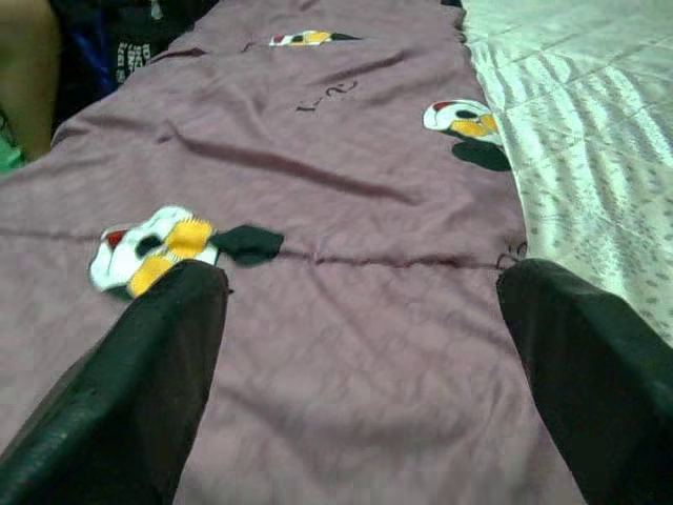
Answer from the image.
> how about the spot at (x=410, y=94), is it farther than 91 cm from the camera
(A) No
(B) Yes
A
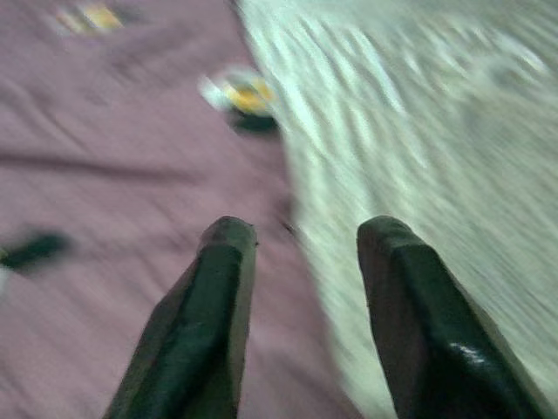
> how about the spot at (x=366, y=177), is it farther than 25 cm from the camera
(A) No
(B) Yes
B
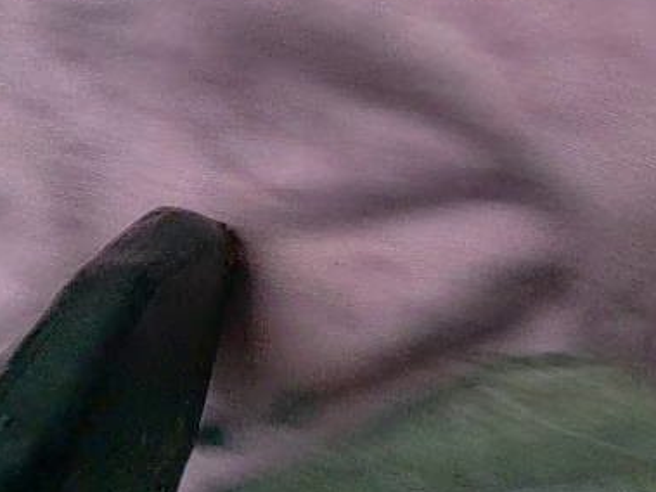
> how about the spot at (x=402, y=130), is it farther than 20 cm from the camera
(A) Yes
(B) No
B
